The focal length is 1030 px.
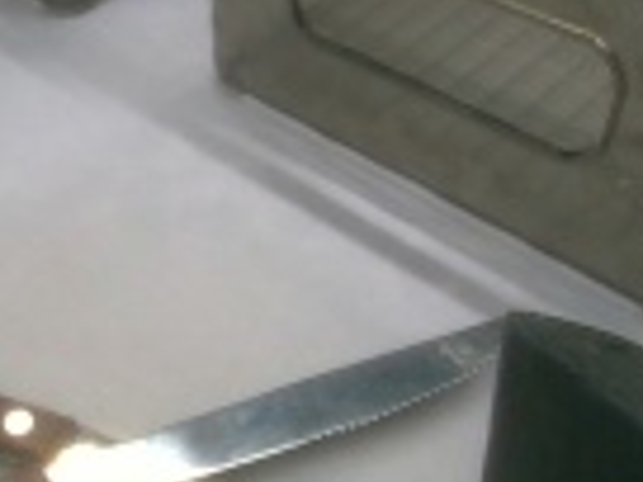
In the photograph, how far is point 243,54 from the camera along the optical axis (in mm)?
293

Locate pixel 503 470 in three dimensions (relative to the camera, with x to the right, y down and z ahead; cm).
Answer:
(1.7, 2.2, 10.3)

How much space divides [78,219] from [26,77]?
6.7 cm

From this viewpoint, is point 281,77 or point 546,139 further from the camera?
point 281,77

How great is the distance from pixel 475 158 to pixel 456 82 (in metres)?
0.051

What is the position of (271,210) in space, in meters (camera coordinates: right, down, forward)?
(-0.014, -0.008, 0.272)

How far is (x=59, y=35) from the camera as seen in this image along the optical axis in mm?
323

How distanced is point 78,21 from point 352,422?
17.7cm

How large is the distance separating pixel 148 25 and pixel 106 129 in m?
0.051

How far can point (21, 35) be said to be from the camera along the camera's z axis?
1.057ft

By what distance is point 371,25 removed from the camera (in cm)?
32.2

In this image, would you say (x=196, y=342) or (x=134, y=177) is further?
(x=134, y=177)

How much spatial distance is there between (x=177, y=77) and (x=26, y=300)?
0.095 m

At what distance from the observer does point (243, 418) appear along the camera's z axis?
215 millimetres

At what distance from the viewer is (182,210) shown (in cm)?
27.0

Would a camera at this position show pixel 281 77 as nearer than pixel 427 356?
No

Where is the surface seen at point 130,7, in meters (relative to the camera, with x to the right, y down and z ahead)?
(-0.063, -0.076, 0.334)

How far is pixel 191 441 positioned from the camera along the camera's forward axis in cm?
21.0

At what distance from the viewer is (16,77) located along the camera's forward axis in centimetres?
30.8

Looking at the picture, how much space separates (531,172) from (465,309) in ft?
0.112

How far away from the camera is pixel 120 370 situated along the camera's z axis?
232mm
